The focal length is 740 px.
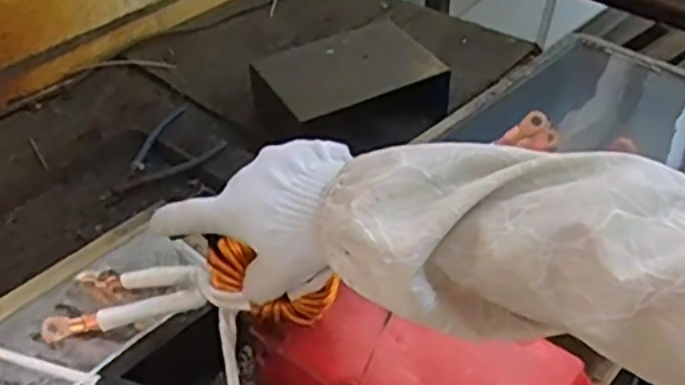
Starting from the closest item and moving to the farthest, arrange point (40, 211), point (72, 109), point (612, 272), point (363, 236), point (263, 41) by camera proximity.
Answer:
point (612, 272) < point (363, 236) < point (40, 211) < point (72, 109) < point (263, 41)

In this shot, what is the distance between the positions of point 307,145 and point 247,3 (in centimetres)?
78.0

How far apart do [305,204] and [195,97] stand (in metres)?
0.630

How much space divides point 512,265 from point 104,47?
887 millimetres

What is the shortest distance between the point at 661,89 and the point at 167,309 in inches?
26.05

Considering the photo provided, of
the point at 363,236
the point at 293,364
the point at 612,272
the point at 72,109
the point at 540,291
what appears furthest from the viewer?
the point at 72,109

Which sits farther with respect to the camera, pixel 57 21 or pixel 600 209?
pixel 57 21

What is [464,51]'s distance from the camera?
1019mm

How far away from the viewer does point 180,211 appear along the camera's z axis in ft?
1.644

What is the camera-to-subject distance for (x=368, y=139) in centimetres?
89.8

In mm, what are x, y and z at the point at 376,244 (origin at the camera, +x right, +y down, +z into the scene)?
(17, 26, 370)

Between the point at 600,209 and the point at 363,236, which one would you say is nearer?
the point at 600,209

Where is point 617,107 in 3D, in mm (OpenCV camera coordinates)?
(356, -110, 969)

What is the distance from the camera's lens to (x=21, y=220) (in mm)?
799

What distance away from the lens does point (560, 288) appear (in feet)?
1.087

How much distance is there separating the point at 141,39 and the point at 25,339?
25.34 inches

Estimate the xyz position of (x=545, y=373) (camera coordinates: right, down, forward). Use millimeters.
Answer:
(135, 121, 502)

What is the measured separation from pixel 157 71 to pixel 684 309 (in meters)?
0.894

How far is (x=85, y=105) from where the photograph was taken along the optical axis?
3.211 ft

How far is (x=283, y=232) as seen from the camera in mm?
436

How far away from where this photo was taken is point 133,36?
111.2 centimetres

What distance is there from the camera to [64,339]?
584 mm
